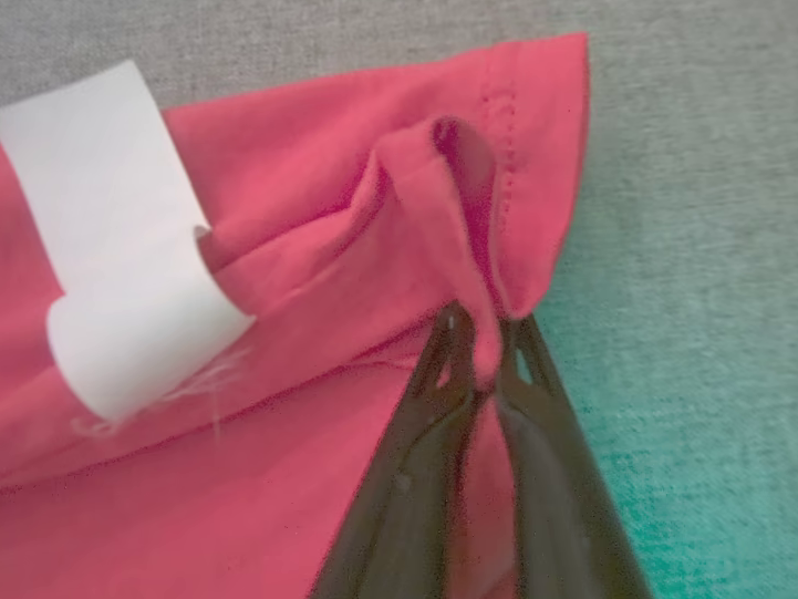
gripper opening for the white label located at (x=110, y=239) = 1.0 inches
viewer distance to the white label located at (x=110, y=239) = 3.6 inches
